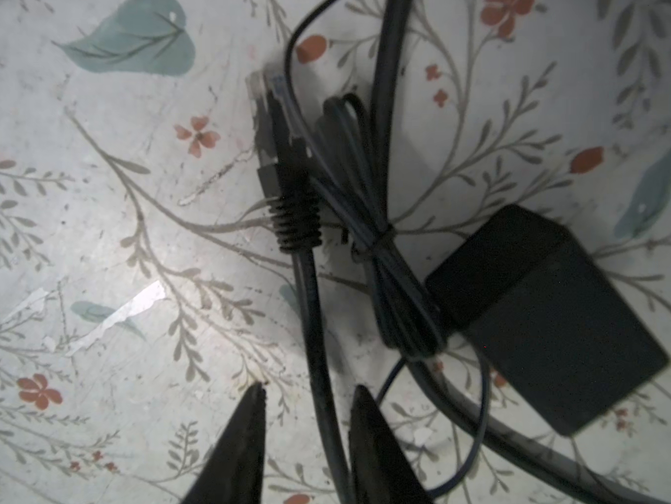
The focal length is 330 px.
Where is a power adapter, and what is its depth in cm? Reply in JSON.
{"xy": [520, 288], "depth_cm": 7.8}
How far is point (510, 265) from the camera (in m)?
0.08
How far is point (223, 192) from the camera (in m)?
0.10
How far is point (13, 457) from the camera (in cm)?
12.2
